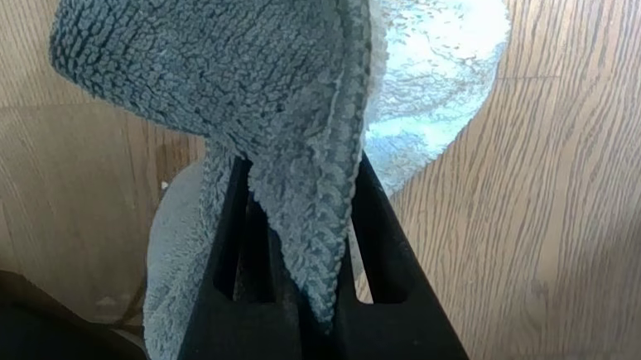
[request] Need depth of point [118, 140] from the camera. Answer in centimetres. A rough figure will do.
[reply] 48 centimetres.
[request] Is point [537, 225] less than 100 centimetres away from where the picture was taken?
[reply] Yep.
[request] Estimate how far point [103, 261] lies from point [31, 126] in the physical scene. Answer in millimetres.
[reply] 159 millimetres.
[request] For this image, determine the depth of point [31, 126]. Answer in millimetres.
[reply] 462 millimetres.
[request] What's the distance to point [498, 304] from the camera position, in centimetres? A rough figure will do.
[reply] 60 centimetres.
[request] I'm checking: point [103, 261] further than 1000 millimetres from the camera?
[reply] Nope.
